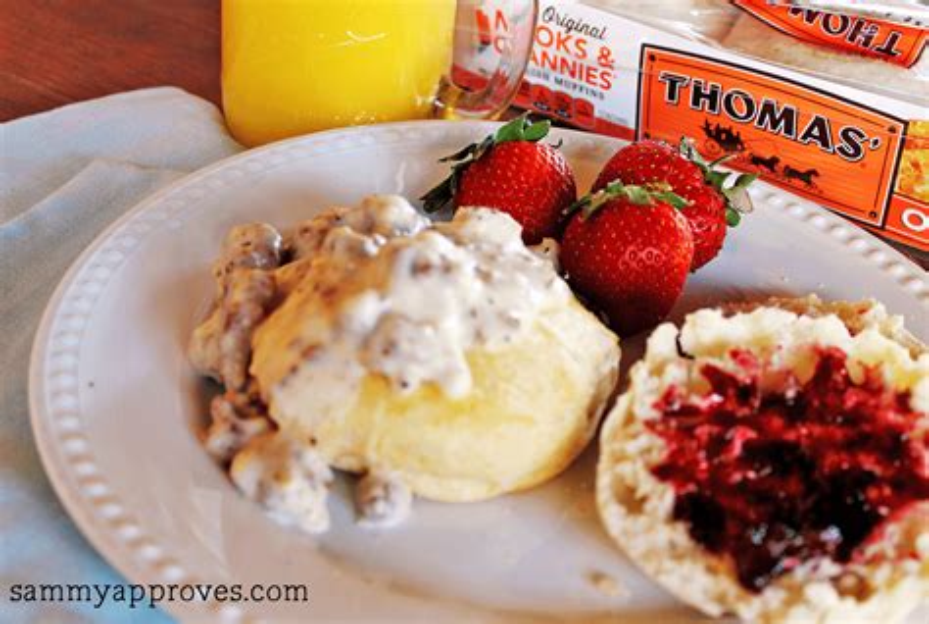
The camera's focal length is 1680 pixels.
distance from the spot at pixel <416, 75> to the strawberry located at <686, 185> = 10.8 centimetres.
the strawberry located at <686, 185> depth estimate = 44.7 centimetres.
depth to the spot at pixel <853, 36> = 49.7 centimetres.
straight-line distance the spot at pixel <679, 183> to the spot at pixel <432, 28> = 10.6 centimetres.
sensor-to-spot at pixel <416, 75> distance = 51.5 centimetres.
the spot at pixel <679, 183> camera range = 44.6 centimetres.
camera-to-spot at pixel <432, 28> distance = 51.0 centimetres.
